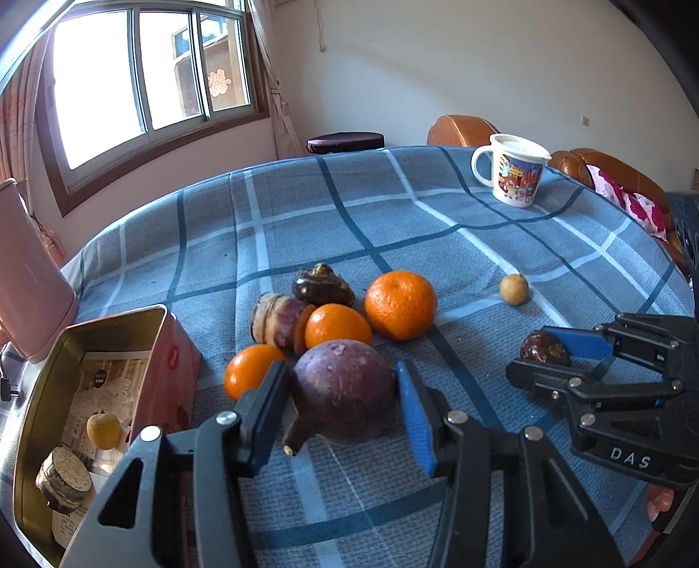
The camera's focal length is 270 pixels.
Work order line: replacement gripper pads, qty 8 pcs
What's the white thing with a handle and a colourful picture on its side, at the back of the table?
A mug
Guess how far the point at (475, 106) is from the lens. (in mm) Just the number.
1666
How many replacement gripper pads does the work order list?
The work order lists 8 pcs of replacement gripper pads.
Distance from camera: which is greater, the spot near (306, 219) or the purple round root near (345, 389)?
spot near (306, 219)
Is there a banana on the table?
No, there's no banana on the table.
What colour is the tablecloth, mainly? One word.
Blue
